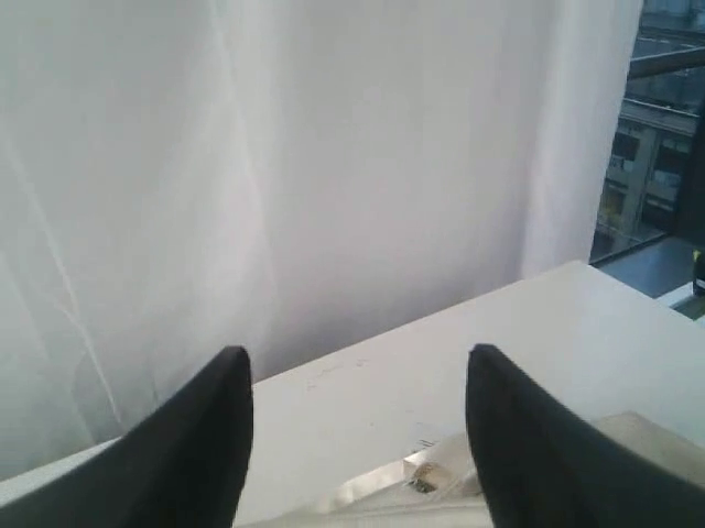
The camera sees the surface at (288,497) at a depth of 20.6 in.
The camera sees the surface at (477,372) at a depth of 4.2 in.
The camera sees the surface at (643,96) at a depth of 92.7 in.
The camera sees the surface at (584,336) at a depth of 29.1 in.
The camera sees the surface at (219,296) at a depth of 25.1 in.
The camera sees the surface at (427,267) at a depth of 32.0 in.
